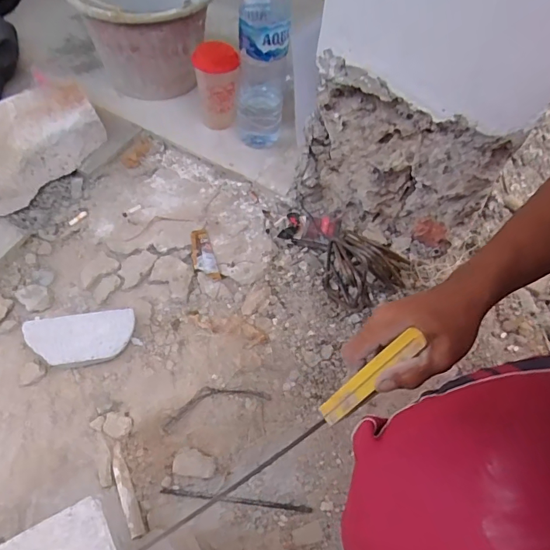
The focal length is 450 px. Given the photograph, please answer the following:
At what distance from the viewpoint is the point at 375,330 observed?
40.7 cm

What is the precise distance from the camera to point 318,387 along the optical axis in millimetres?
650

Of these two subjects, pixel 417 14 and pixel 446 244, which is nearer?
pixel 417 14

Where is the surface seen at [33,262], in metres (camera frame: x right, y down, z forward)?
(-0.399, -0.021, 0.744)

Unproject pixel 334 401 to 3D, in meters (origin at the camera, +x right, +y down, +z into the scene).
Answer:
(0.055, 0.118, 0.418)

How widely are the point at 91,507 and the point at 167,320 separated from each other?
0.339 m

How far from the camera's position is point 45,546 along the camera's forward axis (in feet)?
1.250

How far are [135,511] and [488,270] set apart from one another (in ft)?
1.711

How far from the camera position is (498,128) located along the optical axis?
1.792 ft

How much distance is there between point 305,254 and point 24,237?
0.457 m

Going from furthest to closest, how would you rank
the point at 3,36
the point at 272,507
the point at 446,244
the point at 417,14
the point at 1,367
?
1. the point at 3,36
2. the point at 446,244
3. the point at 1,367
4. the point at 272,507
5. the point at 417,14

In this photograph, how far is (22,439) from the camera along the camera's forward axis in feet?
2.024

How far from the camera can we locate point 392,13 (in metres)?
0.540

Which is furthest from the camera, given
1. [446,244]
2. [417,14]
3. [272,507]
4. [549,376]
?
[446,244]

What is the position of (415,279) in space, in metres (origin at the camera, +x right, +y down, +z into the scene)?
(0.223, 0.008, 0.715)

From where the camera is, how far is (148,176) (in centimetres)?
85.0

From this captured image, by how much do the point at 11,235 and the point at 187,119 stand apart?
427 millimetres

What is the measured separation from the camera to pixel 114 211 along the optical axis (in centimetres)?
80.6

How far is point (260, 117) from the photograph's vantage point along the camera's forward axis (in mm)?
856

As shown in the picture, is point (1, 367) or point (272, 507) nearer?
point (272, 507)

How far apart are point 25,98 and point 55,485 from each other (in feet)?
2.080

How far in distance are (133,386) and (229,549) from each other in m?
0.253

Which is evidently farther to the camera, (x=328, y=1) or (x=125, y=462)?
(x=125, y=462)
